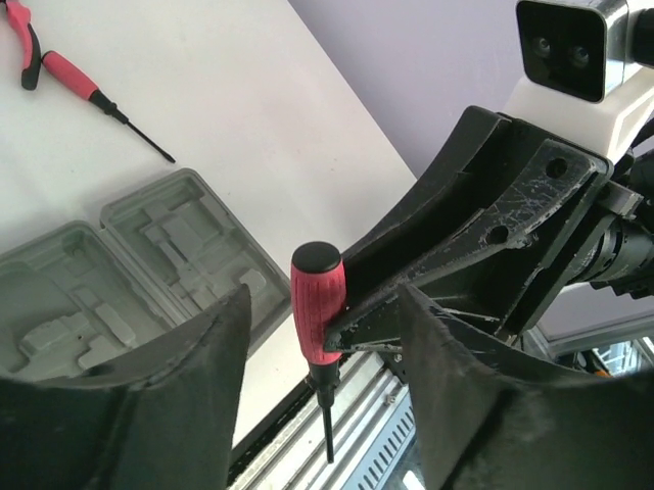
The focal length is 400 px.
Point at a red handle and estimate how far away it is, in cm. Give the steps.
Location: (317, 267)
Edges: (292, 303), (344, 303)
Size in pixels = 344 − 292 = 52 px
Real size ≈ 2.0 cm
Distance from the camera = focal length × real size / size in pixels = 400 × 2.0 / 52 = 15.4 cm
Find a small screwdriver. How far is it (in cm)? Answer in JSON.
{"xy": [55, 63], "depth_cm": 41.3}
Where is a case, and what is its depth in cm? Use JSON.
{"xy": [89, 293], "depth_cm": 34.8}
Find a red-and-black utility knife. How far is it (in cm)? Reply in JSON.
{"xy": [31, 51], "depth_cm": 40.4}
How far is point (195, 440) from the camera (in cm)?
9.3
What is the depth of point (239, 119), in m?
0.56
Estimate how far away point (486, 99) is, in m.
0.69
